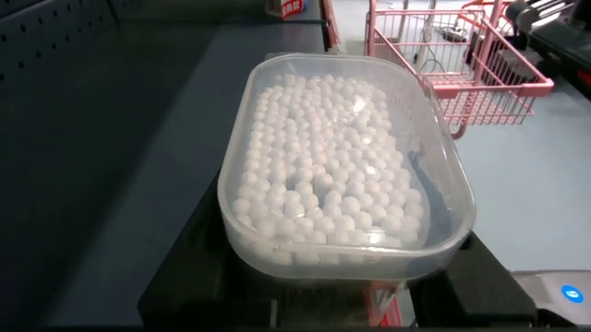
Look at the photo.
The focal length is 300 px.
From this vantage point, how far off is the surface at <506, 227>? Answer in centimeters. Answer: Seen from the camera, the surface at <506, 227> lies at a depth of 119.2 centimeters.
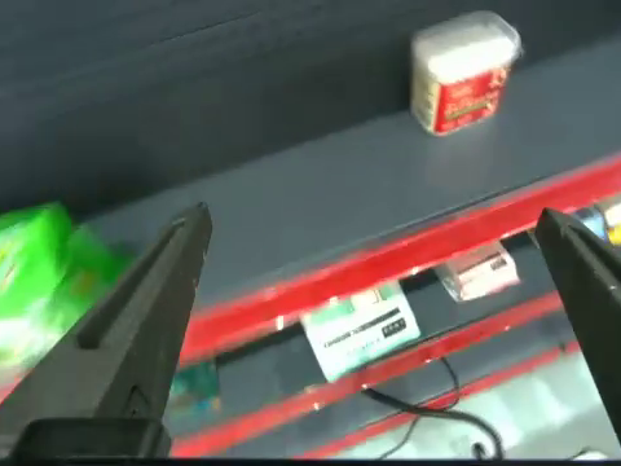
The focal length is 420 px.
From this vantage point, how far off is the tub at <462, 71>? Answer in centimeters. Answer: Seen from the camera, the tub at <462, 71> lies at a depth of 34.0 centimeters.
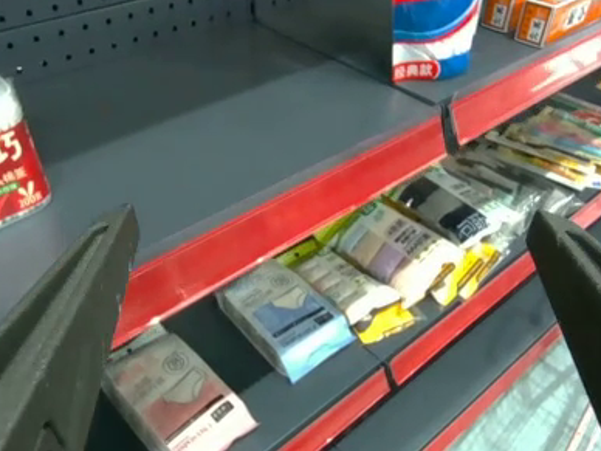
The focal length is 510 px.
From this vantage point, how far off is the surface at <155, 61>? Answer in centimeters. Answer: Seen from the camera, the surface at <155, 61> lies at a depth of 58.0 centimeters.
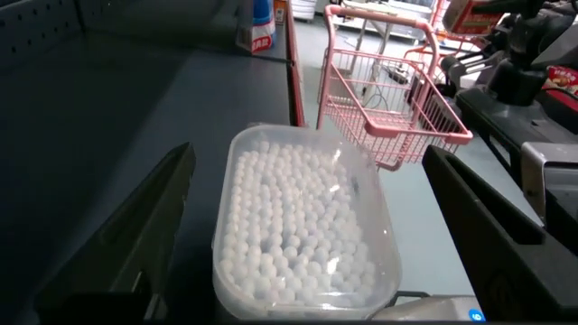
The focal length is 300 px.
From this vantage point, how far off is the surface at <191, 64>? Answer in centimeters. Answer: Seen from the camera, the surface at <191, 64> lies at a depth of 37.1 centimeters.
